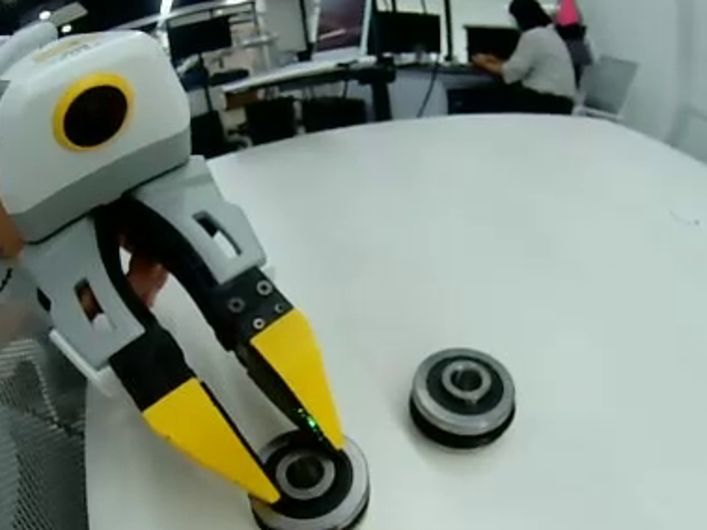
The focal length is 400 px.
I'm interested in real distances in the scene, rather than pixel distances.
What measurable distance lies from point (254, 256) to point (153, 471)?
0.100m

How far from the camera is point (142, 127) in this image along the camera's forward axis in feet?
0.356

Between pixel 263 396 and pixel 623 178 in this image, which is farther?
pixel 623 178

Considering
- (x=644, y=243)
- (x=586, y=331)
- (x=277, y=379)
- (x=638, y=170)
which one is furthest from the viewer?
(x=638, y=170)

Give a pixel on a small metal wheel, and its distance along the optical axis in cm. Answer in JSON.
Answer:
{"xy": [308, 484], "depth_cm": 11.1}

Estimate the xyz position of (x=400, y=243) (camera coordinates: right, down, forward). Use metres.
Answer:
(0.033, -0.016, 0.279)

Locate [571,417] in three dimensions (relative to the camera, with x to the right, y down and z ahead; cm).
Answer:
(9.8, 6.1, 14.5)

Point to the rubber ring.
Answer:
(308, 525)

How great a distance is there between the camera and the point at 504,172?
419 mm

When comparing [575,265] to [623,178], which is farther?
[623,178]

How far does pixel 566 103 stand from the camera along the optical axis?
171.2 centimetres

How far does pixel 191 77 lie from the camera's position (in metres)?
3.288

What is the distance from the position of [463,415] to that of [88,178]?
5.99 inches

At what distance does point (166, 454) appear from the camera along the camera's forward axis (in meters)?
0.140

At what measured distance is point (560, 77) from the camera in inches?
65.40

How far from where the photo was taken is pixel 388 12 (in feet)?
7.542

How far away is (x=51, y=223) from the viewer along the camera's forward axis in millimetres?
104

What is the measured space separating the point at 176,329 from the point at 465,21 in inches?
166.37

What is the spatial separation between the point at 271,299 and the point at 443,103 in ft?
6.863
